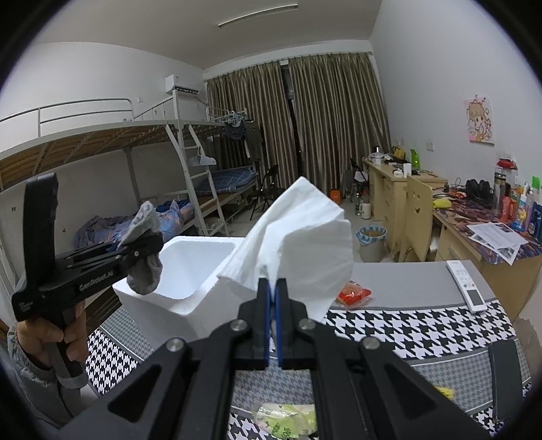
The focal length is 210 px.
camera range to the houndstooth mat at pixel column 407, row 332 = 27 cm
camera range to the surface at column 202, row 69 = 323 cm
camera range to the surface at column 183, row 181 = 312 cm
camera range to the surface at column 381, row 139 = 297 cm
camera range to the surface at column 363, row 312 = 34 cm
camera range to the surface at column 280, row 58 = 282 cm
